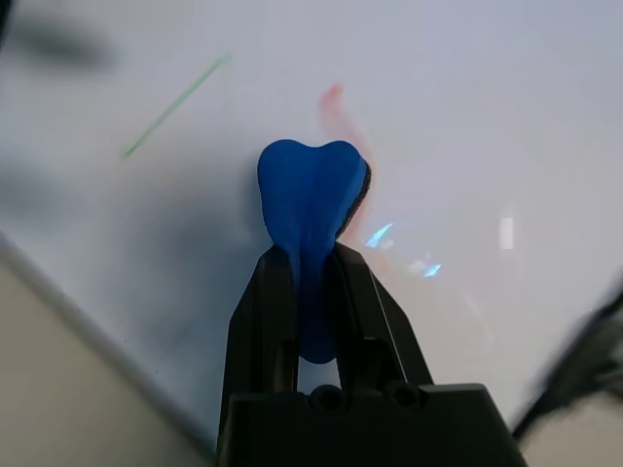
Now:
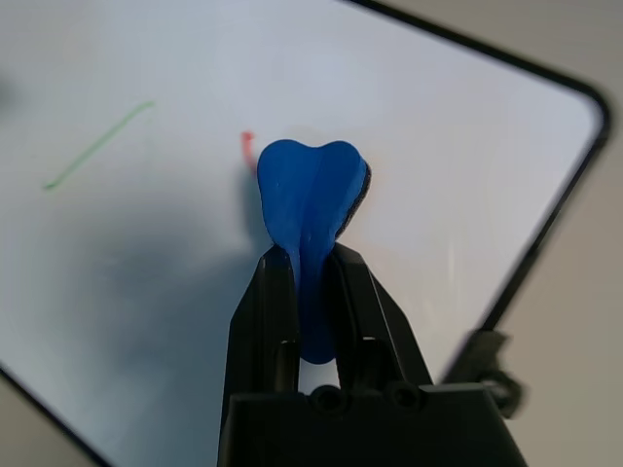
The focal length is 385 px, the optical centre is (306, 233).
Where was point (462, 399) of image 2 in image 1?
on the gripper
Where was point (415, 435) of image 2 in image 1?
on the gripper
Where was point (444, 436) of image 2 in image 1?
on the gripper
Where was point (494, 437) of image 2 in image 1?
on the gripper
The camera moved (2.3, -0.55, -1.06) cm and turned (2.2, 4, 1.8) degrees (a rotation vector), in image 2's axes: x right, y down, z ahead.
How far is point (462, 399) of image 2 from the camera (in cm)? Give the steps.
Same point in image 1: it moves with the camera, so can't triangulate
Depth: about 6.8 cm
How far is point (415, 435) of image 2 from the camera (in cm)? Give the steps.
Same point in image 1: it moves with the camera, so can't triangulate
Depth: about 6.2 cm
